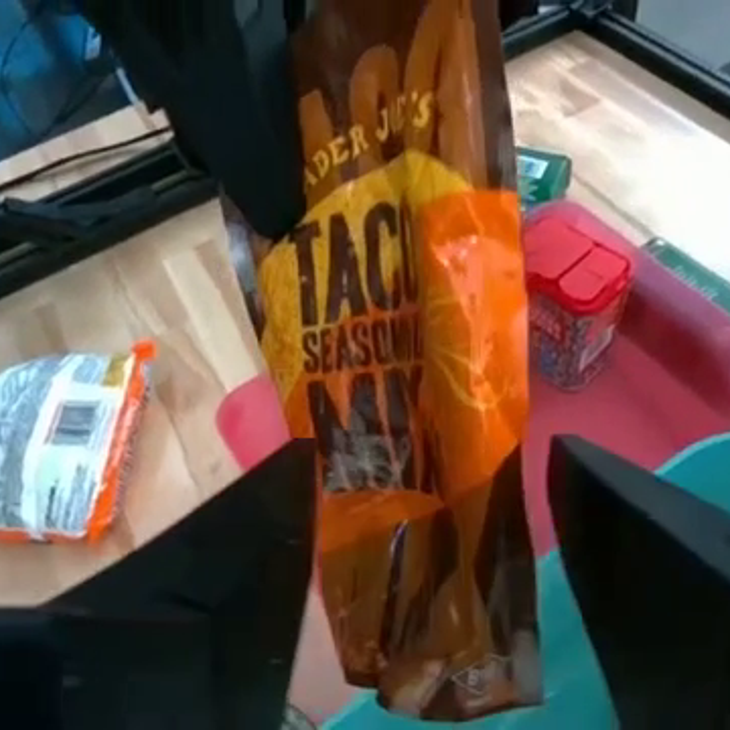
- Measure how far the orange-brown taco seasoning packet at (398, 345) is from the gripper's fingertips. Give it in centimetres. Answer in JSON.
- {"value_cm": 2.3}
